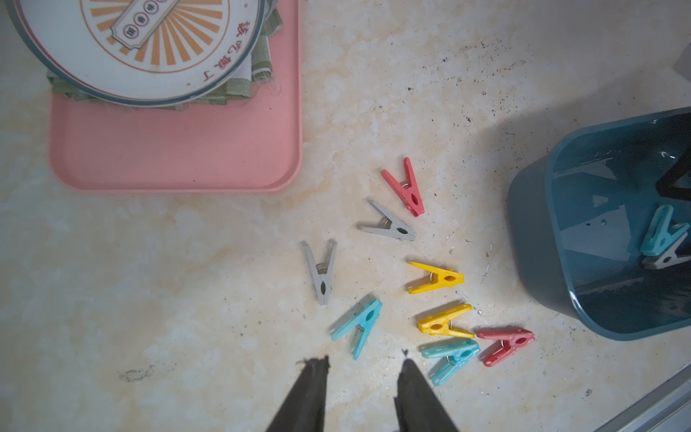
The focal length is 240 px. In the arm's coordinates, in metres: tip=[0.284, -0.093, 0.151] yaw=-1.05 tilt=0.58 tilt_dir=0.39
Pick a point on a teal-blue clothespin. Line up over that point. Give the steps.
Teal-blue clothespin: pixel (365, 318)
Going straight down, the gripper lands at: (340, 299)
Offset right in the picture ≈ 0.023 m
Offset up in the picture ≈ -0.017 m
Picture right, in the arm's axes = (cos(yaw), sin(yaw)) = (cos(-1.05), sin(-1.05)) = (0.498, -0.867)
Picture up, in the arm's axes = (-sin(yaw), cos(yaw)) = (0.867, 0.498)
Move = offset right × picture right + offset up × picture up = 0.023 × (0.498, -0.867) + (-0.017) × (0.867, 0.498) = (-0.003, -0.028) m
Target = tip + move = (0.284, -0.093) + (-0.003, -0.028) = (0.281, -0.121) m
Length of the move = √((-0.003)² + (-0.028)²) = 0.028 m
Already lined up (within 0.02 m)? 0.028 ≥ 0.02, so no
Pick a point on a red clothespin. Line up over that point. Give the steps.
Red clothespin: pixel (409, 194)
Going straight down, the gripper lands at: (340, 299)
Offset right in the picture ≈ 0.065 m
Offset up in the picture ≈ 0.094 m
Picture right, in the arm's axes = (cos(yaw), sin(yaw)) = (cos(-1.05), sin(-1.05)) = (0.498, -0.867)
Picture up, in the arm's axes = (-sin(yaw), cos(yaw)) = (0.867, 0.498)
Move = offset right × picture right + offset up × picture up = 0.065 × (0.498, -0.867) + 0.094 × (0.867, 0.498) = (0.114, -0.010) m
Target = tip + move = (0.284, -0.093) + (0.114, -0.010) = (0.398, -0.103) m
Length of the move = √(0.114² + (-0.010)²) = 0.114 m
Already lined up (within 0.02 m)? 0.114 ≥ 0.02, so no
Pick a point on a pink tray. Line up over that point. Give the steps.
Pink tray: pixel (231, 147)
Going straight down, the gripper lands at: (340, 299)
Offset right in the picture ≈ -0.107 m
Offset up in the picture ≈ 0.136 m
Picture right, in the arm's axes = (cos(yaw), sin(yaw)) = (cos(-1.05), sin(-1.05)) = (0.498, -0.867)
Picture up, in the arm's axes = (-sin(yaw), cos(yaw)) = (0.867, 0.498)
Move = offset right × picture right + offset up × picture up = -0.107 × (0.498, -0.867) + 0.136 × (0.867, 0.498) = (0.065, 0.160) m
Target = tip + move = (0.284, -0.093) + (0.065, 0.160) = (0.349, 0.067) m
Length of the move = √(0.065² + 0.160²) = 0.173 m
Already lined up (within 0.02 m)? 0.173 ≥ 0.02, so no
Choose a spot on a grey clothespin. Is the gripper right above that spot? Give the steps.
Grey clothespin: pixel (397, 230)
Going straight down, the gripper lands at: (340, 299)
Offset right in the picture ≈ 0.053 m
Offset up in the picture ≈ 0.062 m
Picture right, in the arm's axes = (cos(yaw), sin(yaw)) = (cos(-1.05), sin(-1.05)) = (0.498, -0.867)
Picture up, in the arm's axes = (-sin(yaw), cos(yaw)) = (0.867, 0.498)
Move = offset right × picture right + offset up × picture up = 0.053 × (0.498, -0.867) + 0.062 × (0.867, 0.498) = (0.080, -0.015) m
Target = tip + move = (0.284, -0.093) + (0.080, -0.015) = (0.364, -0.108) m
Length of the move = √(0.080² + (-0.015)²) = 0.081 m
Lined up (within 0.02 m)? 0.081 ≥ 0.02, so no
